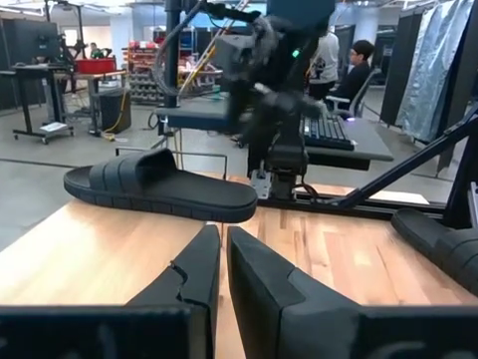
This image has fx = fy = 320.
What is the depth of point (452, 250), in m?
0.547
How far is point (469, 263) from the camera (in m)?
0.520
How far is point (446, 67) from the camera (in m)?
3.123
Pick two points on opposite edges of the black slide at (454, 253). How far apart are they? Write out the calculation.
Real size ≈ 9.3 cm
Endpoints: (443, 270), (472, 228)
Size in pixels = √((472 - 443)² + (270 - 228)²) = 51 px
